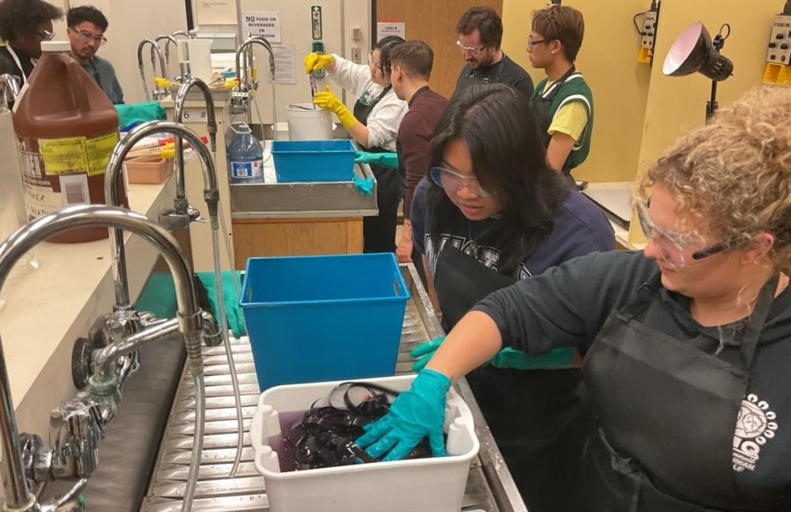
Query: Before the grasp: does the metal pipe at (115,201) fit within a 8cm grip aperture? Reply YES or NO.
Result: NO
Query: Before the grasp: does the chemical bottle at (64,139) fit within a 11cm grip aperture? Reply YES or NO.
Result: NO
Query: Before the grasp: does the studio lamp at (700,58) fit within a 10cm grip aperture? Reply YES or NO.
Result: NO
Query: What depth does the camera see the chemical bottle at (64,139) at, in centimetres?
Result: 135.5cm
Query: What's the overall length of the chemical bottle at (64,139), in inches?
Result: 11.7in
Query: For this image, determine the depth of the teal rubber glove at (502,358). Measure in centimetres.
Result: 182.6cm
